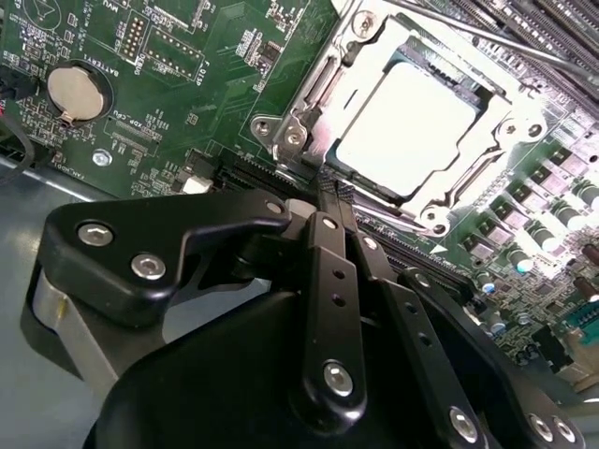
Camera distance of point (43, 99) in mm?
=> The depth is 144 millimeters.
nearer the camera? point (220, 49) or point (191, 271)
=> Point (191, 271).
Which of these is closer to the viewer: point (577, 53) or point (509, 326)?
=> Point (577, 53) is closest.
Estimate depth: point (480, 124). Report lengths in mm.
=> Somewhere near 140 millimeters.
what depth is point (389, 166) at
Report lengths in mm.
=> 149 millimeters or so.
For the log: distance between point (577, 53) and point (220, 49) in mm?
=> Roughly 127 millimeters.
